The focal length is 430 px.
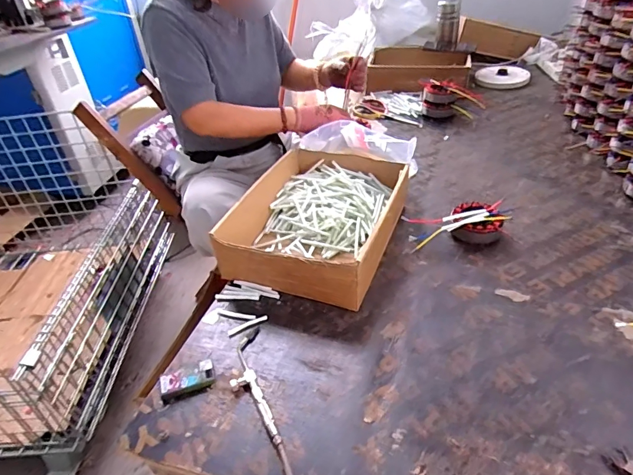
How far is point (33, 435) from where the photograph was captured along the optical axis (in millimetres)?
975

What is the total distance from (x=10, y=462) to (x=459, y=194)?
1275 mm

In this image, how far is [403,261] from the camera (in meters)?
0.712

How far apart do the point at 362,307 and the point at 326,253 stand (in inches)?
5.19

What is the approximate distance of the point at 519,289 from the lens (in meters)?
0.642

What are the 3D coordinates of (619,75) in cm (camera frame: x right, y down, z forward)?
(59.9, -32.0, 85.2)

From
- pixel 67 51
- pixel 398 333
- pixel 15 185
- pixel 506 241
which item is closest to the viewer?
pixel 398 333

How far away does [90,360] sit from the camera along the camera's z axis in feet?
3.417

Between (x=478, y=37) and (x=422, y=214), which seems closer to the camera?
(x=422, y=214)

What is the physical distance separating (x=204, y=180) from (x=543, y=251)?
702mm

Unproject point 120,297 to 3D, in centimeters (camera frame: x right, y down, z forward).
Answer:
(-55.1, 17.0, 121.1)

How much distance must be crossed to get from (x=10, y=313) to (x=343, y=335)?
1.277 meters

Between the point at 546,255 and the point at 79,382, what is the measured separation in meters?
1.044

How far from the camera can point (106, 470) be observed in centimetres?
104.6

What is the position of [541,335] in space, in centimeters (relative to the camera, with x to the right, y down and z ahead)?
(29.9, 12.9, 57.1)

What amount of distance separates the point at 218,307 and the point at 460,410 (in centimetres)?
36.0

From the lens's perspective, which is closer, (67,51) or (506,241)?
(506,241)

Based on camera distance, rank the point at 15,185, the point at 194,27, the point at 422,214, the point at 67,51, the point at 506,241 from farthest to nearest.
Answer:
the point at 67,51, the point at 15,185, the point at 194,27, the point at 422,214, the point at 506,241

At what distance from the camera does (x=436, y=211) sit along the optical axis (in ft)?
2.691

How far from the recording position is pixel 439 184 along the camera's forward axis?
35.25 inches

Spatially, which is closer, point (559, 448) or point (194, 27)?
point (559, 448)

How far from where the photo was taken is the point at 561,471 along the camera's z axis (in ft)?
1.431

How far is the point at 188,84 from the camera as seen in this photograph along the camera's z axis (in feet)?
3.223
